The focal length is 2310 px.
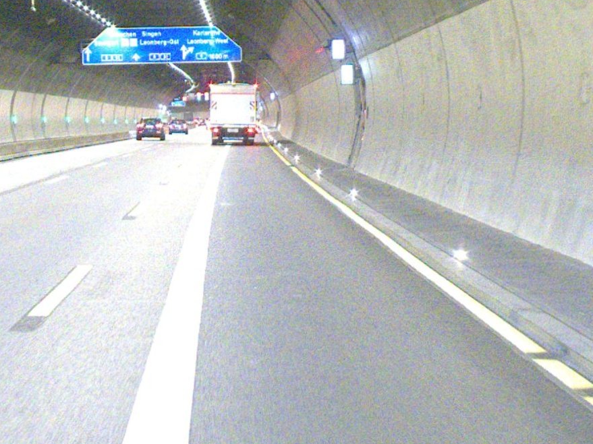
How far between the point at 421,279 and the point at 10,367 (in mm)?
8577

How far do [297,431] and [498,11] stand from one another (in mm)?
21739

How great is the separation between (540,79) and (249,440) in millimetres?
18791

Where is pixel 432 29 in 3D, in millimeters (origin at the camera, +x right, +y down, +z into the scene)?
(2563, -3616, 43778)

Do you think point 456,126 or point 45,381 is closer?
point 45,381

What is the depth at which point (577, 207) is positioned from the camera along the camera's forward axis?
81.3 ft

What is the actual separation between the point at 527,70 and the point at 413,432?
64.8ft

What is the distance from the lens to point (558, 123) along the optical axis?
27418 millimetres

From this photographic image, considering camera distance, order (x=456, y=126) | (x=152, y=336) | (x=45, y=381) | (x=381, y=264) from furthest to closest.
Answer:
(x=456, y=126) > (x=381, y=264) > (x=152, y=336) > (x=45, y=381)

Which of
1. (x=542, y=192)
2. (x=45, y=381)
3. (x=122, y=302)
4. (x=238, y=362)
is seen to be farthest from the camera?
(x=542, y=192)

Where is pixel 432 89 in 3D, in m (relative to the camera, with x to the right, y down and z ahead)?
(2.74, -2.63, 46.36)

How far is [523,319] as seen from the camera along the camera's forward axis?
57.9 ft

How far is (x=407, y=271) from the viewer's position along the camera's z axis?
75.9 feet

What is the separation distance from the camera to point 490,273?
71.4 ft

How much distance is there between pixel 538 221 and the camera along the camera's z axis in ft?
89.9

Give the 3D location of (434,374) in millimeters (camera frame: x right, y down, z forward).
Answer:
(822, 907, 13860)

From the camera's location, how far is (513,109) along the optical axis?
106 feet

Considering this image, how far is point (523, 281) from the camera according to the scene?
815 inches

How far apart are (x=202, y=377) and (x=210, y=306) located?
5.13 m

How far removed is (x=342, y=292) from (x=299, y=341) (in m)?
4.31

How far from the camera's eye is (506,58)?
32.7m

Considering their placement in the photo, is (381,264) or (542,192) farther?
(542,192)

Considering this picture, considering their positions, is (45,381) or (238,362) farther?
(238,362)
